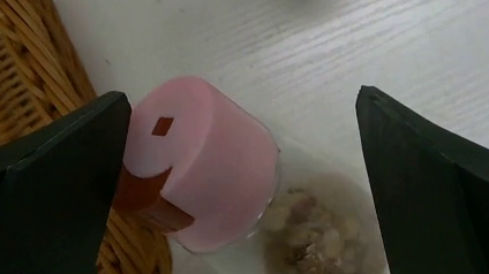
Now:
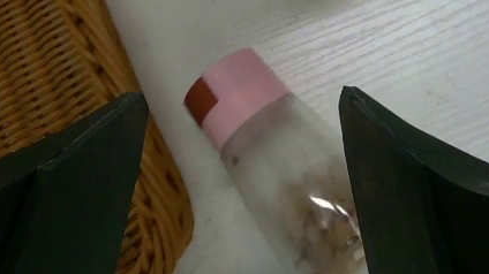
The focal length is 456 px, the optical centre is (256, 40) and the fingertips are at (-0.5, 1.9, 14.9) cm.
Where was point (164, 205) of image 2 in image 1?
[135, 266]
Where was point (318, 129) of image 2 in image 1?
[309, 152]
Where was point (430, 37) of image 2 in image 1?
[425, 48]
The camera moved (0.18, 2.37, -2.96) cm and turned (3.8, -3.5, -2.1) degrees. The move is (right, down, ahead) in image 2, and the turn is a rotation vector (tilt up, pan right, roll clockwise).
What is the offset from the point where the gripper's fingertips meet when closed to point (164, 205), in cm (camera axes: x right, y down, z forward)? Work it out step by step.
Match in image 1: (135, 266)
Lens distortion: small
Corrected for the turn = (135, 266) rotated by (-3.8, 3.5, 2.1) degrees = (152, 297)
Disparity in y = 297 - 205 = 92 px
Pixels from centre = 297 - 40 = 257 px
Depth = (focal length · move down - pixels from centre · move ahead) / disparity = (456 · 2.37 - 257 · (-2.96)) / 92 = (1080.72 - (-760.72)) / 92 = 1841.44 / 92 = 20.0 cm
Right of the camera = (x - centre x) · depth / focal length = (164 - 256) · 20.0 / 456 = -4.0 cm
Down from the camera = (y - centre y) · depth / focal length = (205 - 40) · 20.0 / 456 = 7.2 cm
Offset = (right, down, depth) - fingertips = (-4.0, 7.2, 20.0) - (-0.5, 1.9, 14.9) = (-3.5, 5.3, 5.1) cm
Would closing now pinch that exact spot? no
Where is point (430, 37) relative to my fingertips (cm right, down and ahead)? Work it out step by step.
Match in image 1: (425, 48)
Lens distortion: small
Corrected for the turn = (425, 48) rotated by (-3.8, 3.5, 2.1) degrees = (457, 86)
Disparity in y = 86 - 37 = 49 px
Pixels from centre = 86 - 40 = 46 px
Depth = (focal length · move down - pixels from centre · move ahead) / disparity = (456 · 2.37 - 46 · (-2.96)) / 49 = (1080.72 - (-136.16)) / 49 = 1216.88 / 49 = 24.8 cm
Right of the camera = (x - centre x) · depth / focal length = (430 - 256) · 24.8 / 456 = 9.5 cm
Down from the camera = (y - centre y) · depth / focal length = (37 - 40) · 24.8 / 456 = -0.2 cm
Offset = (right, down, depth) - fingertips = (9.5, -0.2, 24.8) - (-0.5, 1.9, 14.9) = (10.0, -2.1, 9.9) cm
Would closing now pinch that exact spot? no
